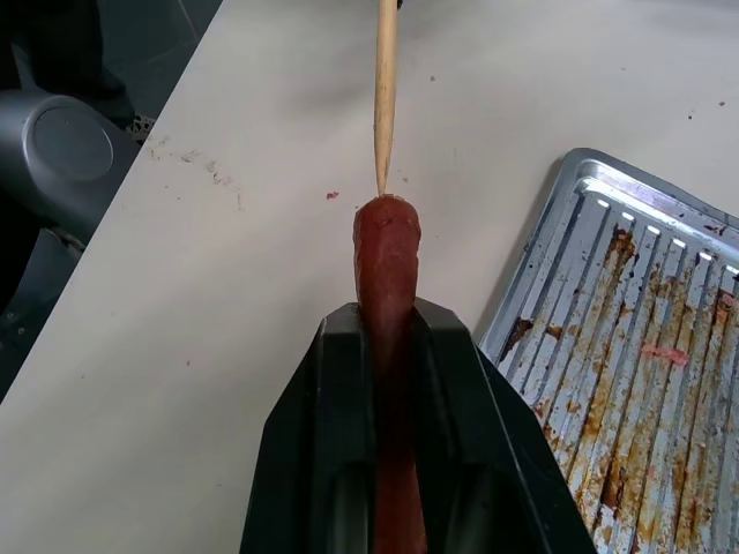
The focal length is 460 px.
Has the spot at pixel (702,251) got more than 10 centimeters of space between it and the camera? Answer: Yes.
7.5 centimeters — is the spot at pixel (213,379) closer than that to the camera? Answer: No.
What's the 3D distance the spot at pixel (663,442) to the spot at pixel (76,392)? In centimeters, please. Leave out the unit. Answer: 21.1
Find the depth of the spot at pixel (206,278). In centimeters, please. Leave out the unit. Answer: 17.7
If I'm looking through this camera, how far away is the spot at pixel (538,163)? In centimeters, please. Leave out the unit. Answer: 21.9
